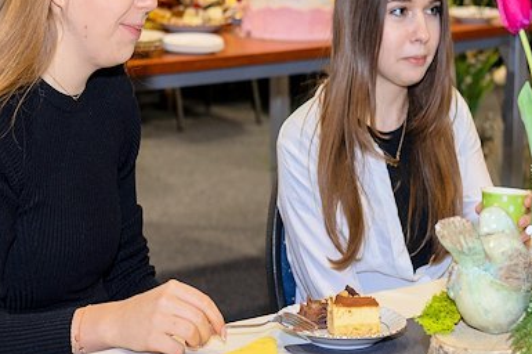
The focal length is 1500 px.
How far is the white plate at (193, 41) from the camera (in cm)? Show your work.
Opposite edges: (161, 43), (224, 43)
True span ~ 16.0 cm
Span in the image = 224 - 161 = 63 px
Distance from the camera = focal length * true span / span in the image = 1500 * 16.0 / 63 = 381.0 cm
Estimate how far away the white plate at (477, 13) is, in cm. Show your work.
Opposite edges: (449, 14), (498, 14)
True span ~ 14.6 cm
Span in the image = 498 - 449 = 49 px
Distance from the camera = focal length * true span / span in the image = 1500 * 14.6 / 49 = 446.9 cm
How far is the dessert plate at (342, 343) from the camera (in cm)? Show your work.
Opposite edges: (280, 324), (406, 324)
True span ~ 14.9 cm
Span in the image = 406 - 280 = 126 px
Distance from the camera = focal length * true span / span in the image = 1500 * 14.9 / 126 = 177.4 cm
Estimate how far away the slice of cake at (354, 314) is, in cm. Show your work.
Opposite edges: (327, 314), (381, 314)
True span ~ 6.4 cm
Span in the image = 381 - 327 = 54 px
Distance from the camera = focal length * true span / span in the image = 1500 * 6.4 / 54 = 177.8 cm
